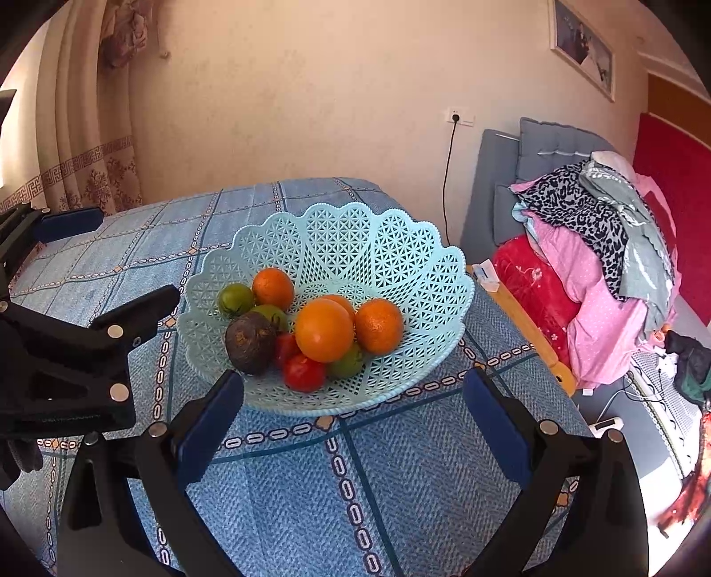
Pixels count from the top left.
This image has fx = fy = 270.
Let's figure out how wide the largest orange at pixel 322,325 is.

Approx. 3.4 cm

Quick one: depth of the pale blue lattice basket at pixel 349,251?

Approx. 27.5 cm

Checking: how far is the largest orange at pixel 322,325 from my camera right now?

Approx. 15.1 cm

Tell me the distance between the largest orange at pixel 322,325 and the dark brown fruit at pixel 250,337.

Approx. 4.9 cm

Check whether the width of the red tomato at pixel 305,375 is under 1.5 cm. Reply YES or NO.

NO

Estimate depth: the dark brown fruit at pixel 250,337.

Approx. 16.2 cm

